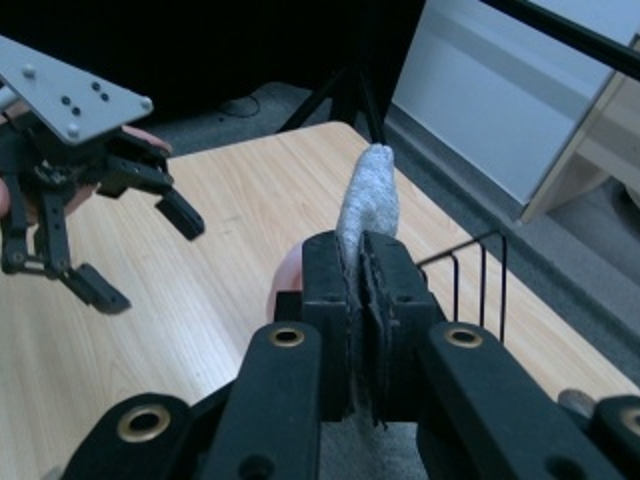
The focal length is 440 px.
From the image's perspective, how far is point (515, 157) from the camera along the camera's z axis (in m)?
1.53

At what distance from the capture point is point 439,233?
0.60 meters

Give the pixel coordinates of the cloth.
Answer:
(369, 205)

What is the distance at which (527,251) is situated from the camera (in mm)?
1490

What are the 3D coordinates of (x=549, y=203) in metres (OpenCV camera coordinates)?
(0.836, -0.135, 1.594)

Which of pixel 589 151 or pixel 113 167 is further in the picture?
pixel 589 151

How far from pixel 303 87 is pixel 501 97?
2.791ft

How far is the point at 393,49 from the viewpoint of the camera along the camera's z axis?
1528 millimetres

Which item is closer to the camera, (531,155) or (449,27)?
(531,155)

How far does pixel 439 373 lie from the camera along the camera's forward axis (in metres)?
0.07

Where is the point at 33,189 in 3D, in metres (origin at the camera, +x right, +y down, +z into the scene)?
(-0.172, -0.031, 0.256)

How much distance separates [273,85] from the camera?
2.06 metres

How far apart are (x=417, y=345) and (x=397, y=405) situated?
0.01 meters

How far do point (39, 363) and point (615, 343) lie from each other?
1431 mm

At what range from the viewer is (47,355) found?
1.316 feet

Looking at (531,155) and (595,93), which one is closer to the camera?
(595,93)

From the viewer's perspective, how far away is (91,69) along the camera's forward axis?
4.605 feet

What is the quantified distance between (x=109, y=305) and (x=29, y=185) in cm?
8.5
